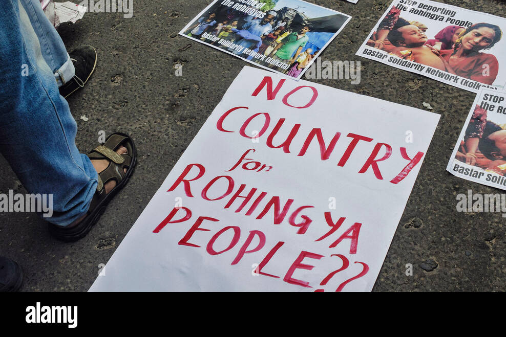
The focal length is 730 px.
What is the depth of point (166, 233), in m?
1.428
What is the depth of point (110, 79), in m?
1.724
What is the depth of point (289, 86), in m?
1.638
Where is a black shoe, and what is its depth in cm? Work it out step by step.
Position in the image: (80, 69)
Edge pixels: (66, 97), (91, 46)
Apparent span = sqrt((91 - 66)**2 + (97 - 46)**2) = 57 px
Real span ~ 13.6 cm
Distance from the camera = focal length * real span / apparent span = 730 * 13.6 / 57 = 174.2 cm
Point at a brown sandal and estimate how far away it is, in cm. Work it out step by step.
Position in the image: (102, 180)
Edge pixels: (68, 240), (130, 138)
Apparent span = sqrt((130 - 68)**2 + (240 - 138)**2) = 119 px
Real span ~ 24.7 cm
Distance from the camera = focal length * real span / apparent span = 730 * 24.7 / 119 = 151.5 cm
